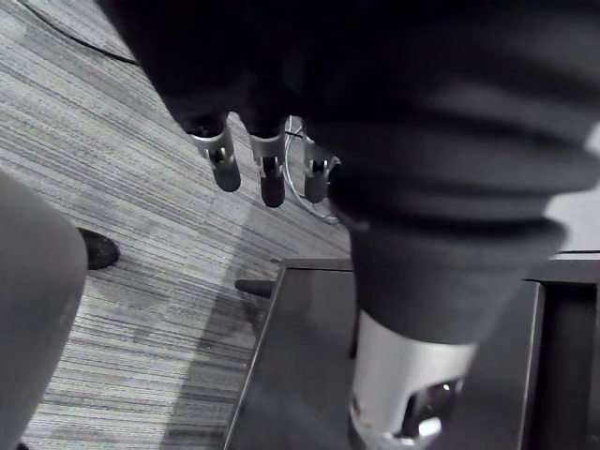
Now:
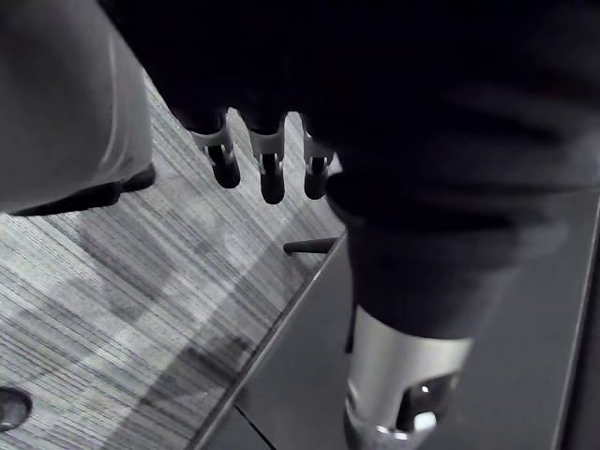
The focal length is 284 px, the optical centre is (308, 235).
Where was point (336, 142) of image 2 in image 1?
on the gripper
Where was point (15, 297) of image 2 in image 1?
out of view
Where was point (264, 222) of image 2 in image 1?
[204, 271]
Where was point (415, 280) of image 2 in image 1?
on the gripper
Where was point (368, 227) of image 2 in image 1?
on the gripper
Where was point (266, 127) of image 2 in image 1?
on the gripper
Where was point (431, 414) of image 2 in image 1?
on the gripper
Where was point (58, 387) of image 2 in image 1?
out of view
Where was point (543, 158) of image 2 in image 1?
on the gripper
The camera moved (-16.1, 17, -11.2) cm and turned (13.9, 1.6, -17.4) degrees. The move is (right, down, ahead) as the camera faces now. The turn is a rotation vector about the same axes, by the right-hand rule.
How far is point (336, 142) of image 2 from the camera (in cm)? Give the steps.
Match in image 1: it moves with the camera, so can't triangulate
Depth ≈ 6.8 cm
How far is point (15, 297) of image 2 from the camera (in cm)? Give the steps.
Match in image 1: out of view, so can't triangulate
Depth ≈ 40.9 cm
